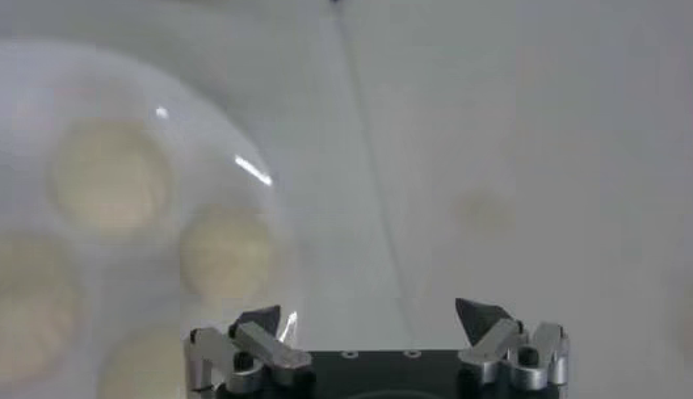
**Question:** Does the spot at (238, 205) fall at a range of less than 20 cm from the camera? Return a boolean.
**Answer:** False

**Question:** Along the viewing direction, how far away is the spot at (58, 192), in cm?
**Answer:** 28.7 cm

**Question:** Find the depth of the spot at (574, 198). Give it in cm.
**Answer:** 43.9 cm

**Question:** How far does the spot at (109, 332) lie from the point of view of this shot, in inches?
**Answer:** 11.3 in

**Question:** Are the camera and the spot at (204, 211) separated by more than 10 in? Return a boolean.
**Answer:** True

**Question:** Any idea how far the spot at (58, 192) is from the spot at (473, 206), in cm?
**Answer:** 40.5 cm

